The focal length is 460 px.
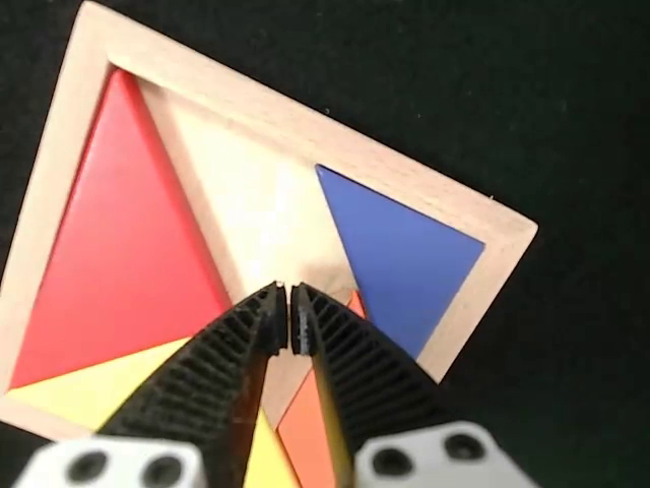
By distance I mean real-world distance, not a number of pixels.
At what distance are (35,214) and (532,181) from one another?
13.3 cm

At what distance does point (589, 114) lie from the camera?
12.0cm

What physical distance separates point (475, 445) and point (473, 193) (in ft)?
0.218

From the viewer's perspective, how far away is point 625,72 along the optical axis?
117mm

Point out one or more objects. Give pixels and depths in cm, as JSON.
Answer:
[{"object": "dark blue triangle", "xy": [400, 255], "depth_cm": 12.7}, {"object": "red triangle", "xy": [111, 234], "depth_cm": 12.4}]

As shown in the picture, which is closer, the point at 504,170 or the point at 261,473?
the point at 504,170

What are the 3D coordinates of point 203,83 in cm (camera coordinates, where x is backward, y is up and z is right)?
(-11.5, 3.8, -2.9)

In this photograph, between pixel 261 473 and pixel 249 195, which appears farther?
pixel 261 473

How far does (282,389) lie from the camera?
0.459 ft

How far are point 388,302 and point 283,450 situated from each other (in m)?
0.059

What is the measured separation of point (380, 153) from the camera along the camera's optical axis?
120mm

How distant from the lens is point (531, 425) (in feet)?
0.485

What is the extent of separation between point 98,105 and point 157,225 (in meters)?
0.033

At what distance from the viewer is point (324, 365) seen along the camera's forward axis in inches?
3.88

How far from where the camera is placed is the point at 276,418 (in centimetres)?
14.3

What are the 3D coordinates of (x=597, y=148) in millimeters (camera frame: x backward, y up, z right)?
(-122, 23, 73)

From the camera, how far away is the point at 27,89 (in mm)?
118
